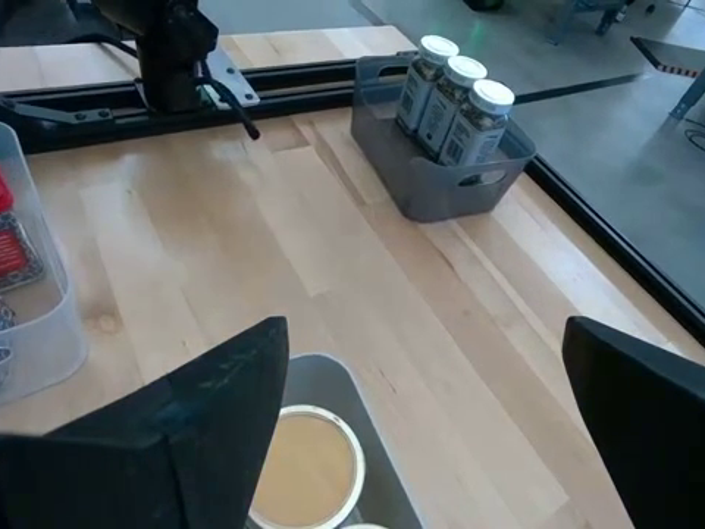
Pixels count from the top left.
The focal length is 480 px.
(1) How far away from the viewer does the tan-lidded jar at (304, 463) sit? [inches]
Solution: Roughly 8.6 in.
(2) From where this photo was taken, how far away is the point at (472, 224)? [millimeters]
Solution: Its depth is about 519 mm.
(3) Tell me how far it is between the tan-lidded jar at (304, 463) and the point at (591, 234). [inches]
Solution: Best guess: 18.2 in.
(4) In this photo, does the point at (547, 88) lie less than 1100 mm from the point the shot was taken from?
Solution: Nope.
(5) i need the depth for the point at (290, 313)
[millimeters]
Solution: Roughly 405 mm from the viewpoint.
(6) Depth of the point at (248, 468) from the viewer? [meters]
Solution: I'd say 0.088 m.
